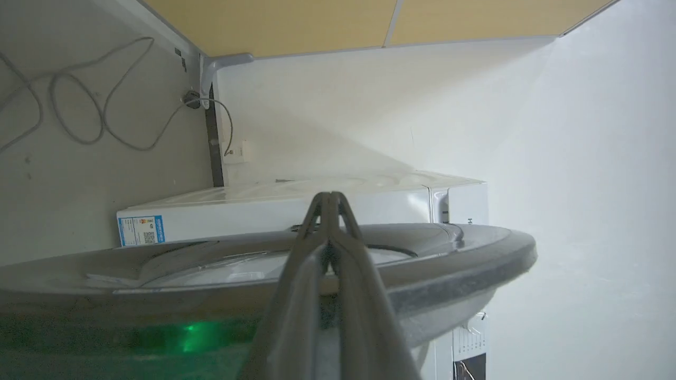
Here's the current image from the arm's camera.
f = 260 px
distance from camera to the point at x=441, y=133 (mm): 1081
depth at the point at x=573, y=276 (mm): 1048
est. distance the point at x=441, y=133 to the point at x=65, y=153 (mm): 1154
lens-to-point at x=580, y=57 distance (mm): 1046
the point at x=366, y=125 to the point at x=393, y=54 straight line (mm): 322
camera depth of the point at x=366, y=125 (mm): 1094
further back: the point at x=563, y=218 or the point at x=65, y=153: point at x=563, y=218
